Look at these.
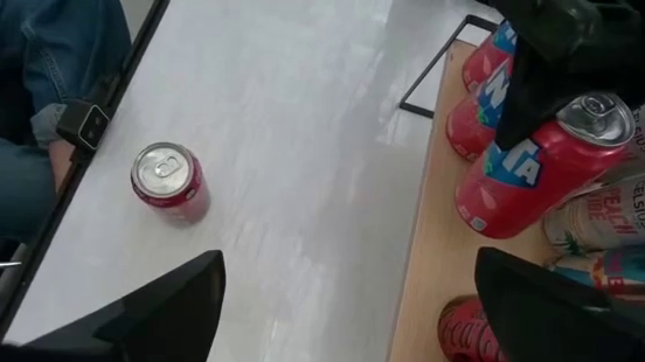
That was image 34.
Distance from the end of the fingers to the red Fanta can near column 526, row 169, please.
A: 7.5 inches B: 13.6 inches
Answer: A: 7.5 inches
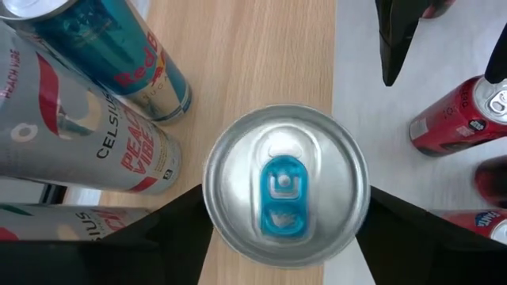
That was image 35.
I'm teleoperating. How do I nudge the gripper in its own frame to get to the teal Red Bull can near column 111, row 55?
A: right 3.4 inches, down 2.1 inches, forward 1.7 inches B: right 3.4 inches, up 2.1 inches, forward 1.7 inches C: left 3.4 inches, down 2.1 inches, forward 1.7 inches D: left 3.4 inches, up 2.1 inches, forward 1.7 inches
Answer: D: left 3.4 inches, up 2.1 inches, forward 1.7 inches
